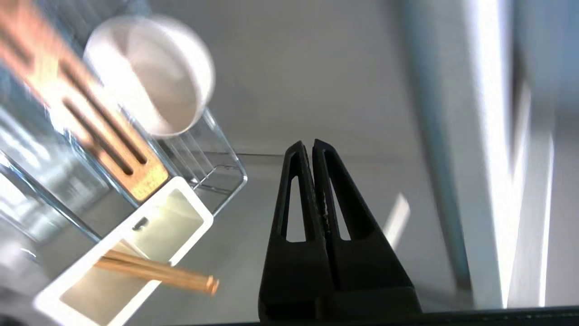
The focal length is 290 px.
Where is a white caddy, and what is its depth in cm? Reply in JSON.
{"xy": [199, 217], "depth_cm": 36.4}
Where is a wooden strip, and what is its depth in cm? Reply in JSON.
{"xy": [91, 113], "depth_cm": 29.0}
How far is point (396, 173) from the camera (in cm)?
39.6
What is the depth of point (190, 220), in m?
0.363
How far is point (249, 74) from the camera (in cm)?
40.2
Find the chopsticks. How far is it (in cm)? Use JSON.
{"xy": [158, 271], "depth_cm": 31.6}
